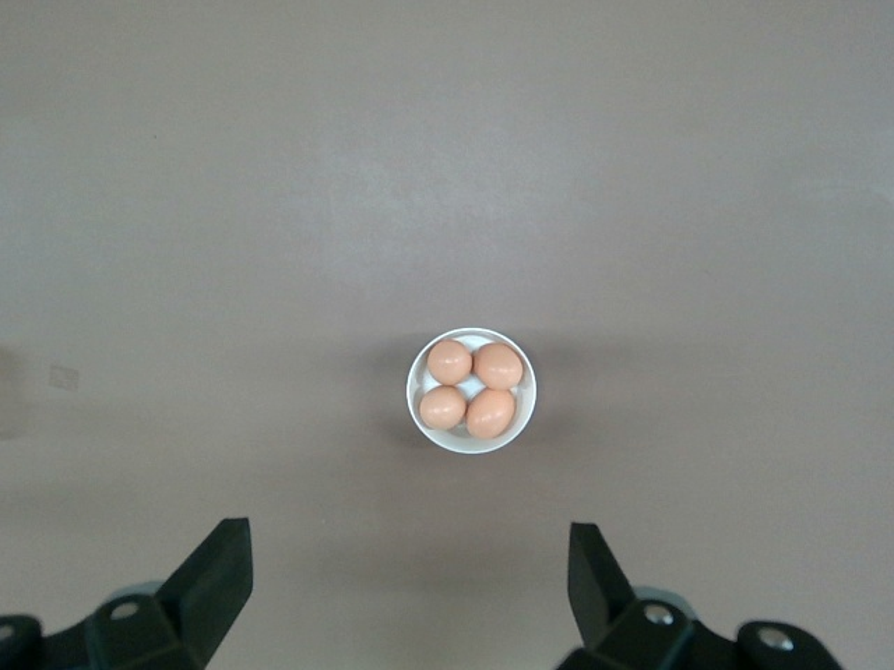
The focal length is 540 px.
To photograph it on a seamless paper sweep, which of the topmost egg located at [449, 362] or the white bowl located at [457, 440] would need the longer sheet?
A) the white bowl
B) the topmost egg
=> A
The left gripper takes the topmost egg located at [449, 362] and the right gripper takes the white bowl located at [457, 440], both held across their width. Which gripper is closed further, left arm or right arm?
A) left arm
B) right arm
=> A
